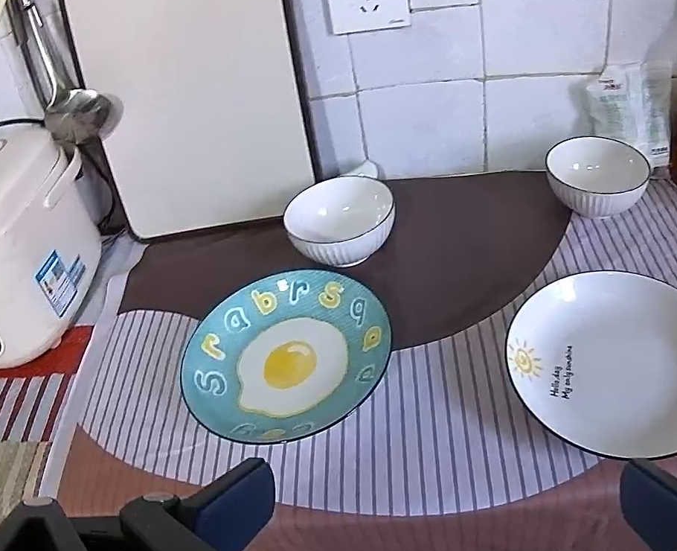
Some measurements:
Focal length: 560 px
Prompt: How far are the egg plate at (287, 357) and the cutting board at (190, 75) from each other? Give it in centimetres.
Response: The 3D distance between the egg plate at (287, 357) and the cutting board at (190, 75) comes to 29.6 centimetres.

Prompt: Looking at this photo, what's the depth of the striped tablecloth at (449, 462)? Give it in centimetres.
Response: In this image, the depth of the striped tablecloth at (449, 462) is roughly 38.8 centimetres.

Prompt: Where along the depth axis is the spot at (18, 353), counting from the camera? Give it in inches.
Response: Measured from the camera, the spot at (18, 353) is 20.3 inches away.

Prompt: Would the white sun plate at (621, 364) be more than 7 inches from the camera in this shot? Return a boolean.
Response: True

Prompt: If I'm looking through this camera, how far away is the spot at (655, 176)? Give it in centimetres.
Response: Seen from the camera, the spot at (655, 176) lies at a depth of 58.9 centimetres.

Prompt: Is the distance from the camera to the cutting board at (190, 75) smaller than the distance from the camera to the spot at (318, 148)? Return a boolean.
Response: True

